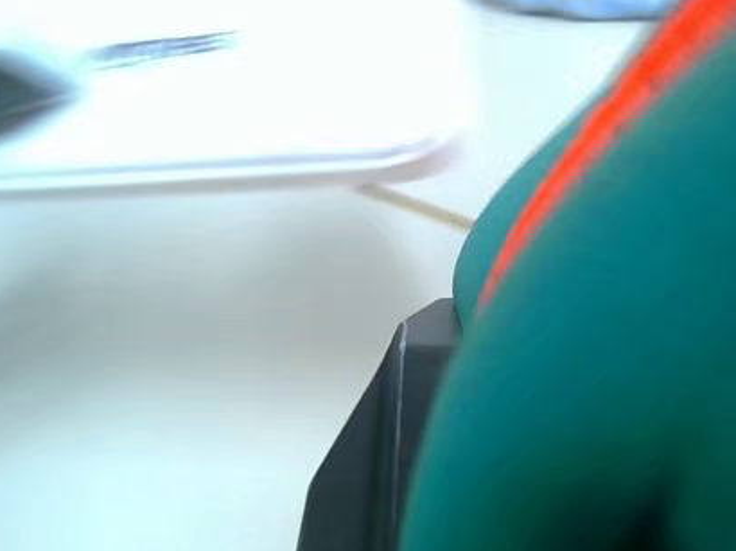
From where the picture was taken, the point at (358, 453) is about 7.1 centimetres away.
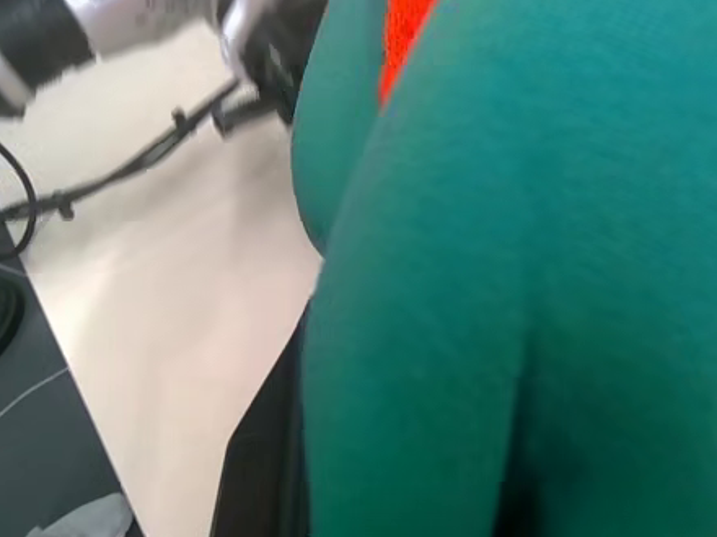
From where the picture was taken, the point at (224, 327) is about 29.9 centimetres away.
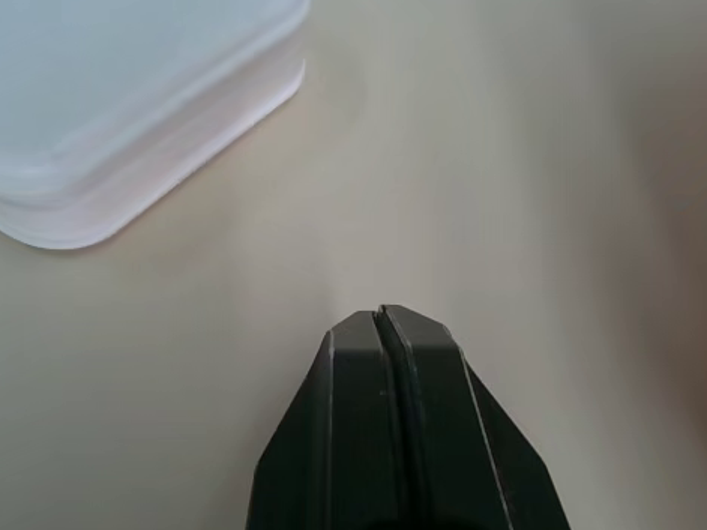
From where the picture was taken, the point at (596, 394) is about 12.3 centimetres away.
